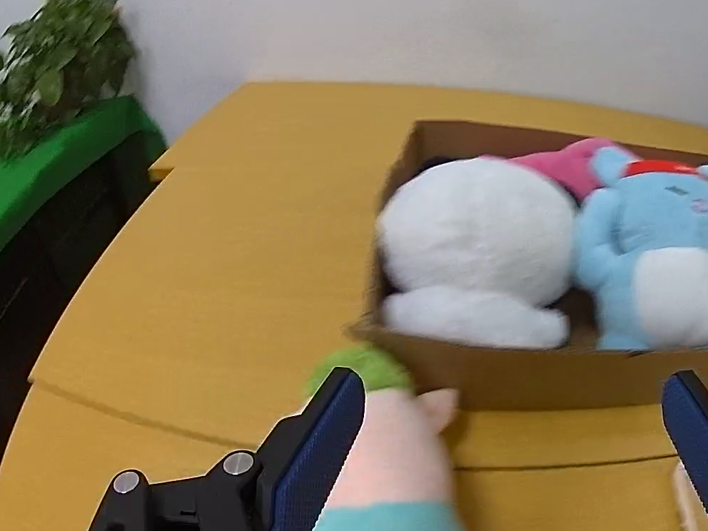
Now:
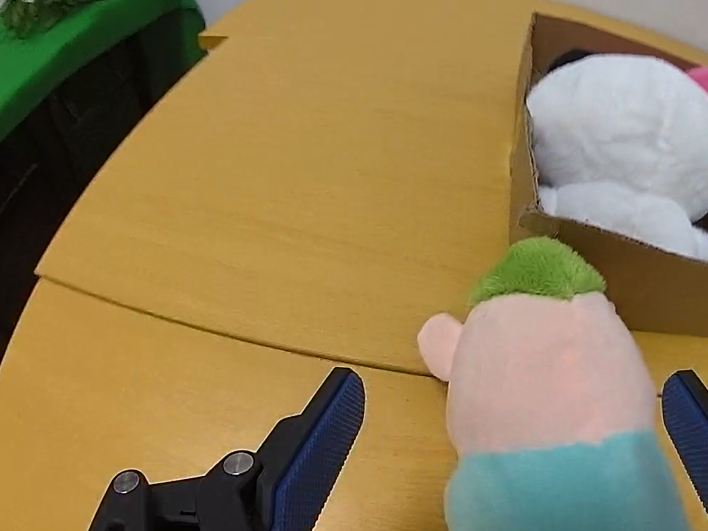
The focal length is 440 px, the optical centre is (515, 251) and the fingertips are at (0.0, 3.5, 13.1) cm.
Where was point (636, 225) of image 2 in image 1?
[466, 321]
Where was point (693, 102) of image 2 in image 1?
[511, 197]
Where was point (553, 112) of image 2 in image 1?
[391, 228]
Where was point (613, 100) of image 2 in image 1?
[431, 212]
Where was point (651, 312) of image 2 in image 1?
[482, 396]
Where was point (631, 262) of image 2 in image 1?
[443, 357]
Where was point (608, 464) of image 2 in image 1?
[367, 523]
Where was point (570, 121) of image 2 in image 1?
[401, 236]
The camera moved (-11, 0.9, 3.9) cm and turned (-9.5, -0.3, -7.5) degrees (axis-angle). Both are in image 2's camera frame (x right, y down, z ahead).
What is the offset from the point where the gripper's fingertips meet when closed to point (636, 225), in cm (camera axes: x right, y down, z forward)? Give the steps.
Same point in image 1: (466, 321)
Lens distortion: small
With the camera's turn undone = (466, 321) rotated by (9.5, 0.3, 7.5) degrees = (465, 241)
Parallax in x = 465 − 636 = -171 px
Pixels from centre = 465 − 515 = -50 px
Depth = (focal length × move right − pixels from centre × move ahead) / parallax = (440 × (-11) − (-50) × 3.9) / (-171) = (-4840 − (-195)) / (-171) = -4645 / (-171) = 27.2 cm
Right of the camera ≈ 7.7 cm
Down from the camera ≈ -1.6 cm
Offset = (right, down, depth) − fingertips = (7.7, -1.6, 27.2) − (0.0, 3.5, 13.1) = (7.7, -5.1, 14.1) cm
Is that point where the fingertips would close? no
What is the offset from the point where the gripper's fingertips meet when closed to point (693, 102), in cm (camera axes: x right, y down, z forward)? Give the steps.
Same point in image 1: (511, 197)
Lens distortion: too large to triangulate
Depth by eye ≈ 26.5 cm
Right of the camera ≈ 11.9 cm
Down from the camera ≈ -10.0 cm
Offset = (right, down, depth) − fingertips = (11.9, -10.0, 26.5) − (0.0, 3.5, 13.1) = (11.9, -13.5, 13.4) cm
Is that point where the fingertips would close? no
